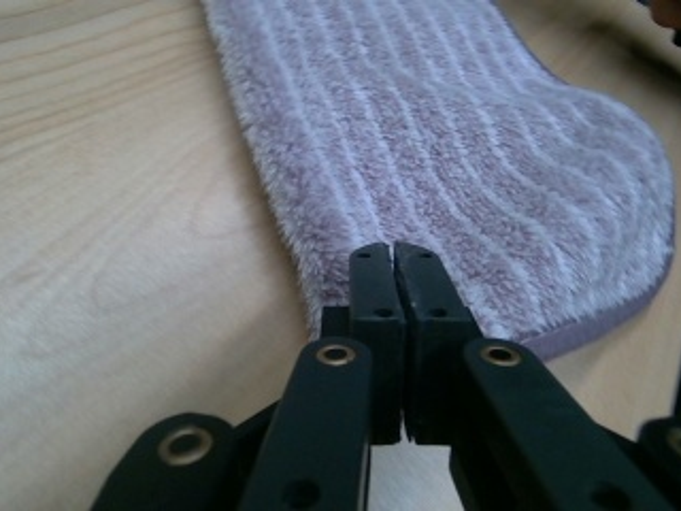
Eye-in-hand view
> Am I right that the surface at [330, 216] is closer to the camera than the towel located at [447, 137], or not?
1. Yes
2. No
1.
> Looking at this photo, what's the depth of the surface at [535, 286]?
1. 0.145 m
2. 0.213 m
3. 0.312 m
1.
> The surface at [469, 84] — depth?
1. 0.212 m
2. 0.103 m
1.
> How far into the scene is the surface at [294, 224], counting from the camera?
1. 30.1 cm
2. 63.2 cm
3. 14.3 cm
3.
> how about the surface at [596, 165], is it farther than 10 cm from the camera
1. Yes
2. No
1.
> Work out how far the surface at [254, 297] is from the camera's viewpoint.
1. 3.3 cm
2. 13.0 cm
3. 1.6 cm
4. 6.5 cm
2.
